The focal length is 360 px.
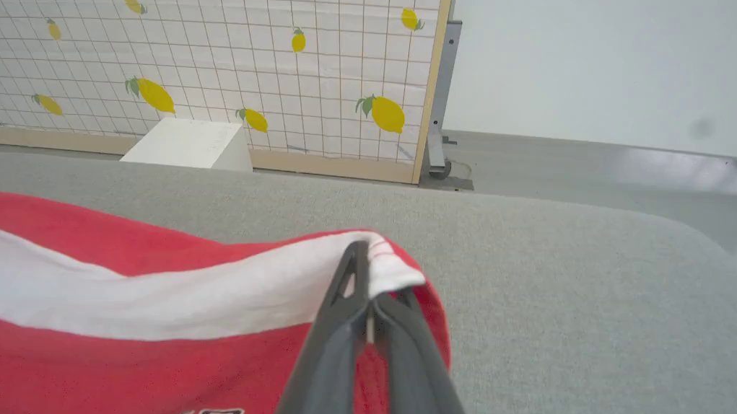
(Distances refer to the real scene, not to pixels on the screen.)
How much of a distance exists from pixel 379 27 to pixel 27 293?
720 mm

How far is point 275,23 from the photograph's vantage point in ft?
2.435

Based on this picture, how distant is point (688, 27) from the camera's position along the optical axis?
2.674 feet

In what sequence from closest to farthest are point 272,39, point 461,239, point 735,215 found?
1. point 461,239
2. point 272,39
3. point 735,215

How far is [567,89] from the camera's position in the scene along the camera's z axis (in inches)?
37.03

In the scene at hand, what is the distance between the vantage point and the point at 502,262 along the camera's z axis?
324 mm

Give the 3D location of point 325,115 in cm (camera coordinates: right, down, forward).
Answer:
(-10.6, -22.3, 87.1)

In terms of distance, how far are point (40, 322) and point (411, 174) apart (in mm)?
854

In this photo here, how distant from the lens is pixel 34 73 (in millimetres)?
872

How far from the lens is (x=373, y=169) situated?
3.154ft

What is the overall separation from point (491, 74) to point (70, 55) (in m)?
1.052

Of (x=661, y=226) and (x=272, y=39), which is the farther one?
(x=272, y=39)

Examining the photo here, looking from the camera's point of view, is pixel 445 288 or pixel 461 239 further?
pixel 461 239

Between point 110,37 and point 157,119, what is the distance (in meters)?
0.212

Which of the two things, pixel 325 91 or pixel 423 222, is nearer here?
pixel 423 222

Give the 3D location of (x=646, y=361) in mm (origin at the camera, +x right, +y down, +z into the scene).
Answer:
(206, 115, 262)

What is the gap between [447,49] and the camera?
89.2 cm

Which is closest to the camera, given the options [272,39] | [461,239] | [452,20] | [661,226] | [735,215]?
[461,239]

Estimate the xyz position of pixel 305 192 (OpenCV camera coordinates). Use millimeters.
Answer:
(-70, -15, 395)

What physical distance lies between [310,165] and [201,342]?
84.7 centimetres

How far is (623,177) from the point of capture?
105.3 cm

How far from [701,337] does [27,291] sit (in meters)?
0.457

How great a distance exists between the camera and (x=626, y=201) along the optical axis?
38.52 inches
